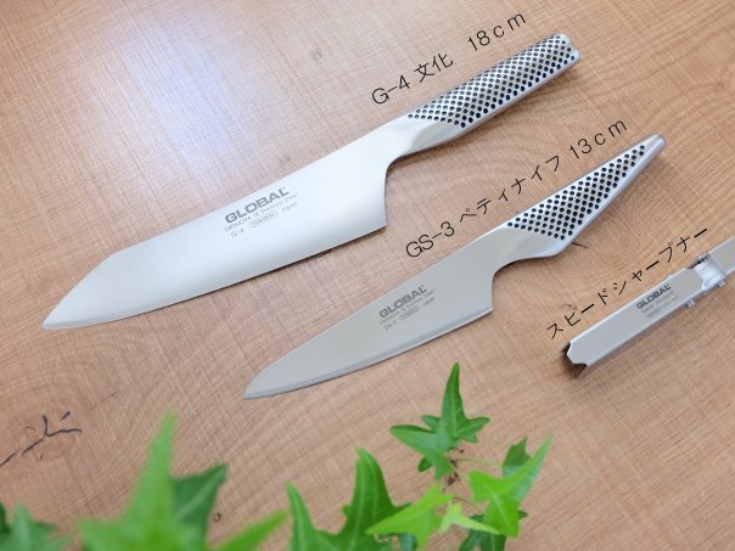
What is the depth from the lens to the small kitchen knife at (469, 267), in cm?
39.5
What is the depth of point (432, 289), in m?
0.388
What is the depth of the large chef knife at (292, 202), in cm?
41.0
